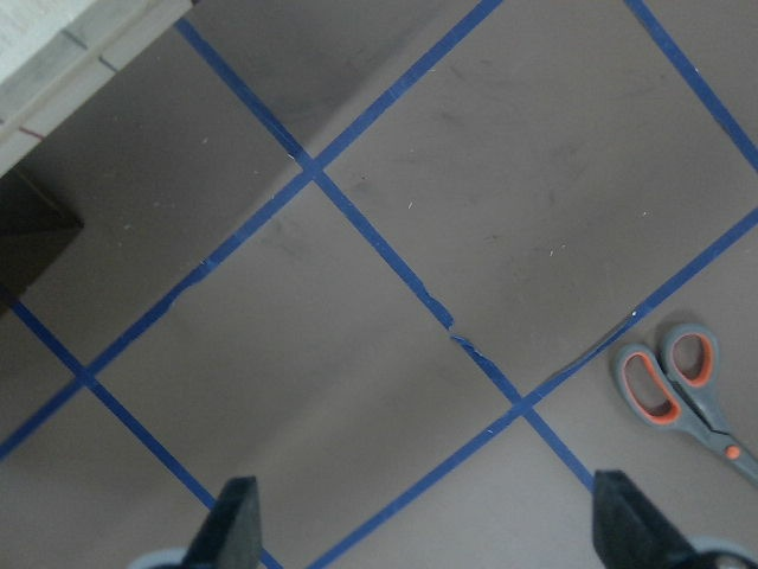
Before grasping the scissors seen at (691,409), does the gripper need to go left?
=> no
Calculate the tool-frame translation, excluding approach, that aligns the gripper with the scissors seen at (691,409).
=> 21.7 cm right, then 5.9 cm down
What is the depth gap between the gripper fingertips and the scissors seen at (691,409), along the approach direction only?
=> about 24.6 cm
